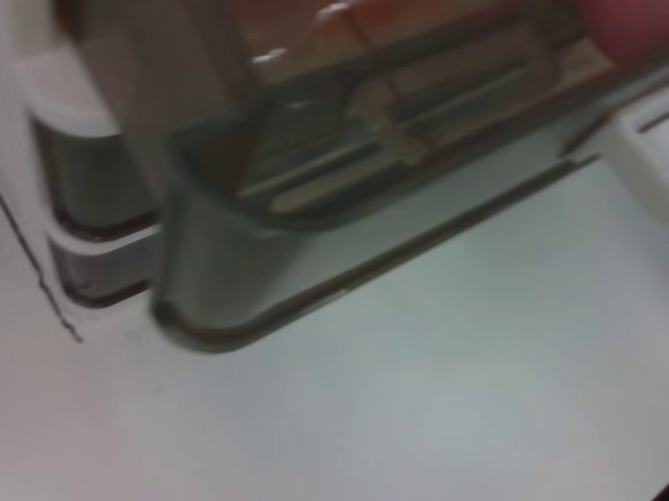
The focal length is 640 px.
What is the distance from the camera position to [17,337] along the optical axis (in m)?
0.333

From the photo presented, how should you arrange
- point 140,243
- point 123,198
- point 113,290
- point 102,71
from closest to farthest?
point 102,71, point 123,198, point 140,243, point 113,290

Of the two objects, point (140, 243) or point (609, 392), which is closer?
point (140, 243)

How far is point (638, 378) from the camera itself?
0.413 m

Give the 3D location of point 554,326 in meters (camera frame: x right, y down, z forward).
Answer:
(0.140, 0.043, 0.408)

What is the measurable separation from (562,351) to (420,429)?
0.354ft

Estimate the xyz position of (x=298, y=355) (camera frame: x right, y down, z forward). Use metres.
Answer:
(-0.020, 0.056, 0.364)

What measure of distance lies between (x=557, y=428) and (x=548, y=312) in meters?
0.071

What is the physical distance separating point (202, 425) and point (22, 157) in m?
0.177

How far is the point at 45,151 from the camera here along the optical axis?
0.203m

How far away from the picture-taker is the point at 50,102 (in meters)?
0.172

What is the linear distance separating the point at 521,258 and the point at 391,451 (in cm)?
15.0

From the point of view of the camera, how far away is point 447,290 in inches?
15.55

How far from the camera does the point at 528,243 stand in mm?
418

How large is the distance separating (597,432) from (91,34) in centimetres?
36.3

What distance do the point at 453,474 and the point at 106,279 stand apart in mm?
219

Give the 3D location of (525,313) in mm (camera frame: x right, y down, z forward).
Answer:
(121, 35, 405)

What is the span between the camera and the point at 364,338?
375 mm

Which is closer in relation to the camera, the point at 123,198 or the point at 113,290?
the point at 123,198

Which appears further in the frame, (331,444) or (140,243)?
(331,444)

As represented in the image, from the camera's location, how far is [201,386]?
1.142 feet

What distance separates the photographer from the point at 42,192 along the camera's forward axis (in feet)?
0.775

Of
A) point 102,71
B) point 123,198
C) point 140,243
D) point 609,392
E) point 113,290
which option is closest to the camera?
point 102,71
